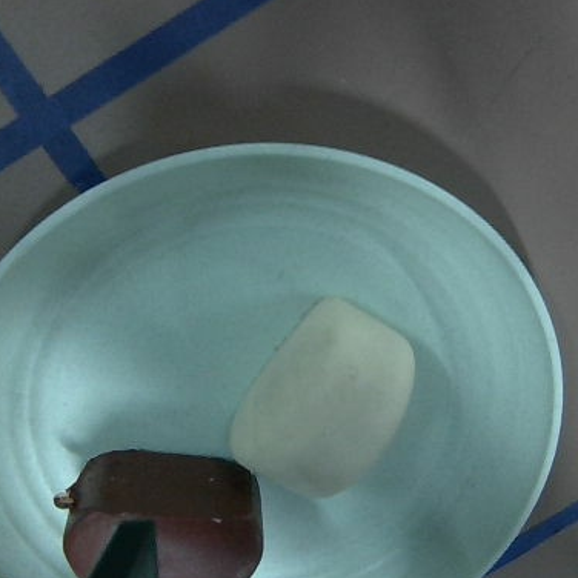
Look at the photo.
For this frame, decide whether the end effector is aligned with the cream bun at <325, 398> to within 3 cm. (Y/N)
Y
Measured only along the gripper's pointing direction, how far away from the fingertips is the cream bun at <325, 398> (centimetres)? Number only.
7.2
